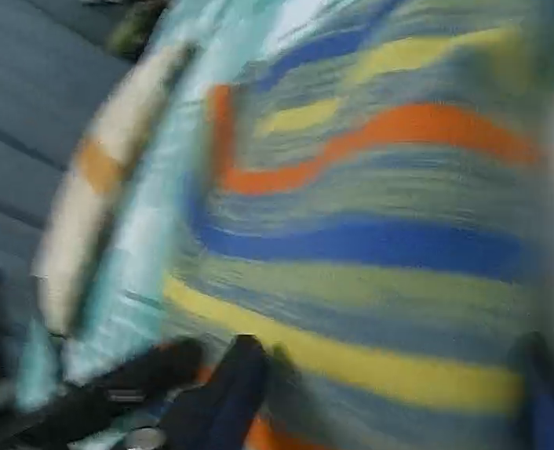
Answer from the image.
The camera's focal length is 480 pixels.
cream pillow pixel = <108, 181>
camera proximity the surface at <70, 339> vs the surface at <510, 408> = The surface at <510, 408>
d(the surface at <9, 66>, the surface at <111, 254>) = 1695 millimeters
